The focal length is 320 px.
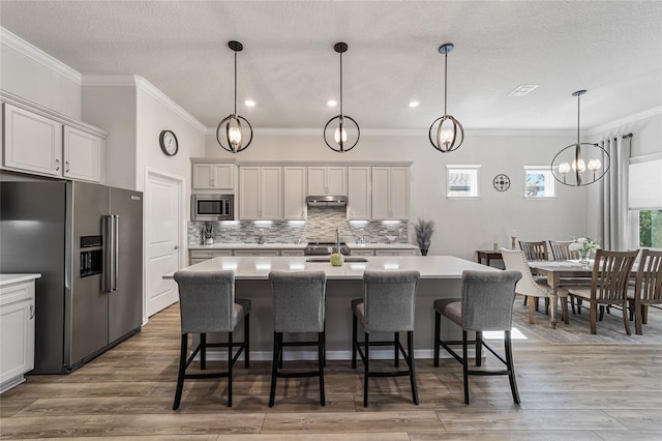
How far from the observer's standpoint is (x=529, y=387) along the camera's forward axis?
8.66 ft

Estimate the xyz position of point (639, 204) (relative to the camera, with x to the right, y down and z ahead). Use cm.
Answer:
(516, -27, 535)

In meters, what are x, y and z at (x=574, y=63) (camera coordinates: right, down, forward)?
(2.75, -1.77, 3.61)

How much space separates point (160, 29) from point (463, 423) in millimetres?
4101

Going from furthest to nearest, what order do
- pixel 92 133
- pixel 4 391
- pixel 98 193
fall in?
pixel 92 133 > pixel 98 193 > pixel 4 391

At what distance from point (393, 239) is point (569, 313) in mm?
2899

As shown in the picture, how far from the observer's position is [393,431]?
2098mm

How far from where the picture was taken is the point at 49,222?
282 cm

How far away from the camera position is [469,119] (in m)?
5.66

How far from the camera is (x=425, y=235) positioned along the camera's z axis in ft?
20.1

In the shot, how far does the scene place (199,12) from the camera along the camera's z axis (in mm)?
2732

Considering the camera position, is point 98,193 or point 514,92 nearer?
point 98,193

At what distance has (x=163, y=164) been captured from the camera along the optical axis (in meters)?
4.69

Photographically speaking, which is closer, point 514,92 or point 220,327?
point 220,327

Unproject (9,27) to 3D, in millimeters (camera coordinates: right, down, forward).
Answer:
(-2965, -1781, 2955)

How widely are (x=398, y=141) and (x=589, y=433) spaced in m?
5.16

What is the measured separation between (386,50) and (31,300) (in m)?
4.01

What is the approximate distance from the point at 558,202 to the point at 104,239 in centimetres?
750

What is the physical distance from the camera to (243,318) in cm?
285

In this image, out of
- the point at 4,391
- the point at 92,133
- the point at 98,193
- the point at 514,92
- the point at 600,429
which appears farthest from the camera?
the point at 514,92

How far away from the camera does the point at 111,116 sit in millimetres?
4004

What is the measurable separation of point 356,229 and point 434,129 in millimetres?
2545
